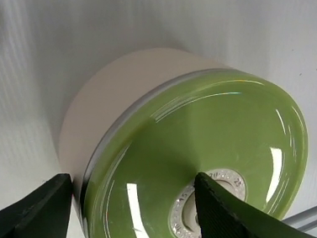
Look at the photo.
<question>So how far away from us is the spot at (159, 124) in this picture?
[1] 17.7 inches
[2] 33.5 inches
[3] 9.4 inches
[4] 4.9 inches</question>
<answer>[4]</answer>
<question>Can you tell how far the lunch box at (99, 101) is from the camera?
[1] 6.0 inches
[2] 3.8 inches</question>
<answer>[1]</answer>
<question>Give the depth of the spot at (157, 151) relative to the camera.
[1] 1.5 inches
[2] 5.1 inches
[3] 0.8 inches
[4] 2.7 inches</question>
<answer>[2]</answer>
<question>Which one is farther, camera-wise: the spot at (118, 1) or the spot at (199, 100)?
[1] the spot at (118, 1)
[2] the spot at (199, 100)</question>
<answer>[1]</answer>
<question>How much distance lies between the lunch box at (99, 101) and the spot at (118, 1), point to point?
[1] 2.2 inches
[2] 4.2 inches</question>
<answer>[1]</answer>
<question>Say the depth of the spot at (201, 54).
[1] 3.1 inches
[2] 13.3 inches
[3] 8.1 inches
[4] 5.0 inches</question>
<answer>[3]</answer>
